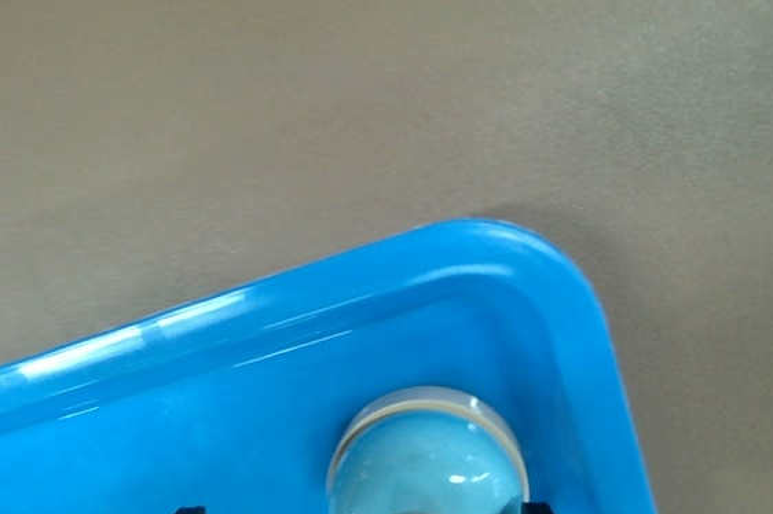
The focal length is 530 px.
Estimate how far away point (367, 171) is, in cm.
16.8
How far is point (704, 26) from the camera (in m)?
0.150
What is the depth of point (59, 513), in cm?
20.2
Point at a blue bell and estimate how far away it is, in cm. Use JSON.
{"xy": [428, 495], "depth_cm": 14.2}
